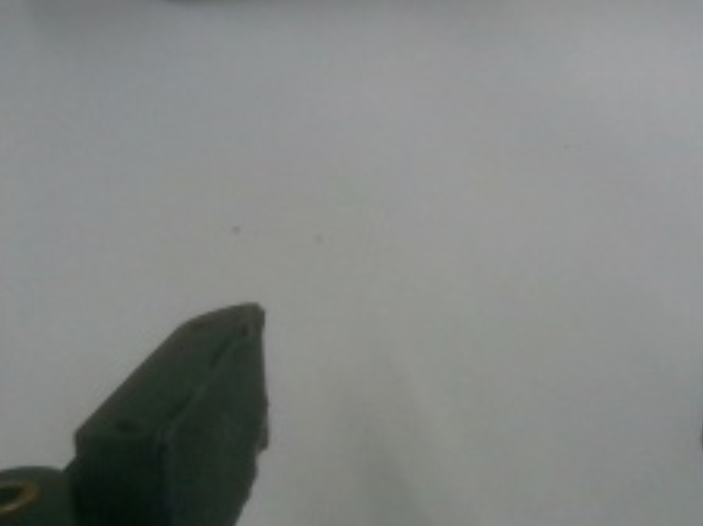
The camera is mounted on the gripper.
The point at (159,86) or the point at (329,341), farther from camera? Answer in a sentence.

Between the point at (159,86) and the point at (329,341), the object deeper in the scene is the point at (159,86).

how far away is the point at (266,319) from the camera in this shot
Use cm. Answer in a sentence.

From the lens, the point at (266,319) is about 19.1 cm away.

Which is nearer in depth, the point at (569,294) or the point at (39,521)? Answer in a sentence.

Depth-wise, of the point at (569,294) and the point at (39,521), the nearer is the point at (39,521).

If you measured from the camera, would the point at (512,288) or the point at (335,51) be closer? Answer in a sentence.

In the comparison between the point at (512,288) and the point at (335,51), the closer to the camera is the point at (512,288).

